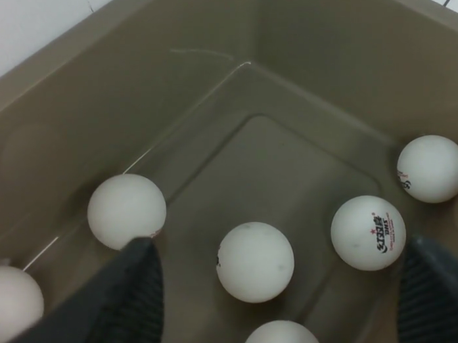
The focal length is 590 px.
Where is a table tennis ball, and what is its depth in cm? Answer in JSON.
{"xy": [256, 265], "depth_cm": 28.9}
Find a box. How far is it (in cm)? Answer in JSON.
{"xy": [248, 84], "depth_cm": 40.9}
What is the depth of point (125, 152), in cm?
35.1
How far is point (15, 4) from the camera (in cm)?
25.4
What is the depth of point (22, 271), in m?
0.309
